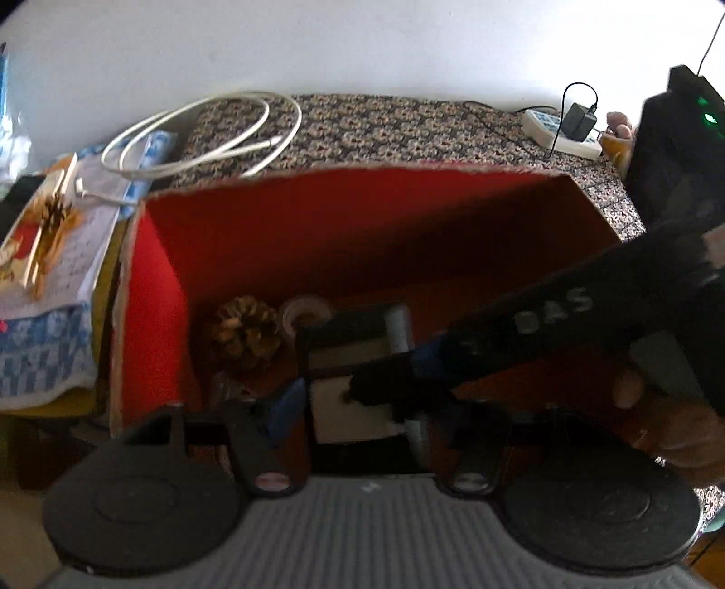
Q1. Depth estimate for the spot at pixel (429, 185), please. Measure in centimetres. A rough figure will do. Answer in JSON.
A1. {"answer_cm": 19}

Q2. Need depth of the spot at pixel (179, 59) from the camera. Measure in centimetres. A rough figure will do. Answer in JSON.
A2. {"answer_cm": 35}

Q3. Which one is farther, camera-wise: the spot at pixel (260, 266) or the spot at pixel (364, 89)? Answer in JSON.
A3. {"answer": "spot at pixel (364, 89)"}

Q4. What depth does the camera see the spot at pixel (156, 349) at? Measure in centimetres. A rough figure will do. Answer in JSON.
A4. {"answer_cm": 13}

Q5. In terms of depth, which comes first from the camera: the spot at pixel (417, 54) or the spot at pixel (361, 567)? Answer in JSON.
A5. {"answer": "spot at pixel (361, 567)"}

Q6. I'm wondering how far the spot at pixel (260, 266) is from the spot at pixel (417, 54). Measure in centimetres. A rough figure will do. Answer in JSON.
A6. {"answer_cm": 48}

